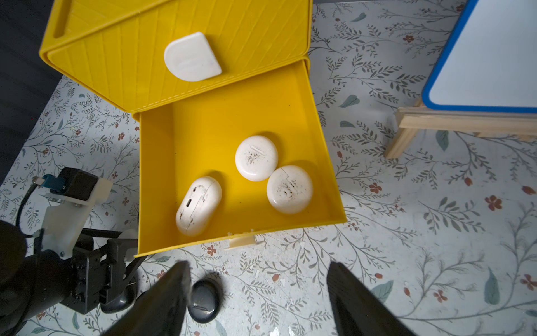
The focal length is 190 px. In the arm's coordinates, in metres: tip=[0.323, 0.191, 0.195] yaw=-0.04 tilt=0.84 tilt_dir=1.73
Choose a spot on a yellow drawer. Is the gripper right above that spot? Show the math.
Yellow drawer: pixel (209, 130)
Where the gripper would land: (290, 251)
Offset right in the image ~ -0.095 m
Offset up in the image ~ 0.142 m
Image right, in the arm's axes = (cos(yaw), sin(yaw)) = (cos(-0.04), sin(-0.04)) = (0.999, -0.040)
Image up, in the arm's axes = (-sin(yaw), cos(yaw)) = (0.040, 0.999)
Move = offset right * image right + offset up * image up = -0.095 * (0.999, -0.040) + 0.142 * (0.040, 0.999) = (-0.089, 0.146) m
Target = tip + move = (0.323, 0.191) + (-0.089, 0.146) = (0.234, 0.337) m
Length of the move = sqrt((-0.089)**2 + 0.146**2) = 0.171 m
Lined up (within 0.02 m)? 0.171 >= 0.02, so no
